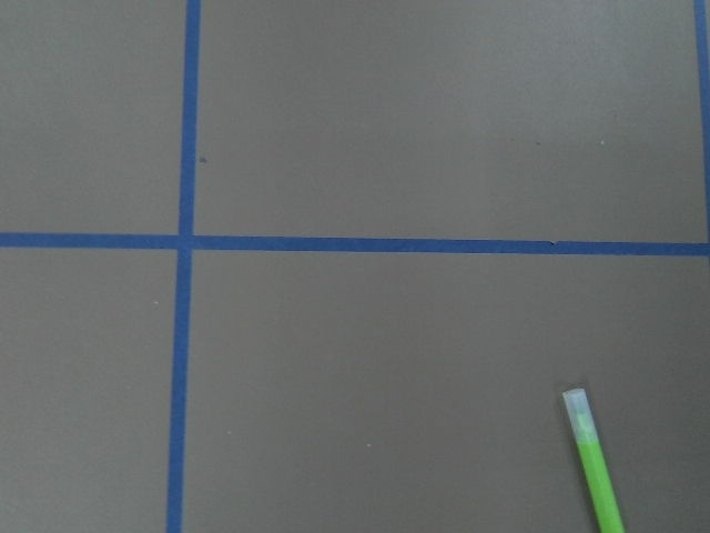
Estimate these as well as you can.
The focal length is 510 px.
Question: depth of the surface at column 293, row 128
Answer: 14.8 inches

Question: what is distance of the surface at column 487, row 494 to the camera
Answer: 14.7 inches

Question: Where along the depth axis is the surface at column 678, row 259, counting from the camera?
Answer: 15.9 inches

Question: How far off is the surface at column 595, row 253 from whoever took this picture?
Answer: 15.6 inches

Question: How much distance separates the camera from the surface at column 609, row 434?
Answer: 15.2 inches

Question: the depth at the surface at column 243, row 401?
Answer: 14.1 inches

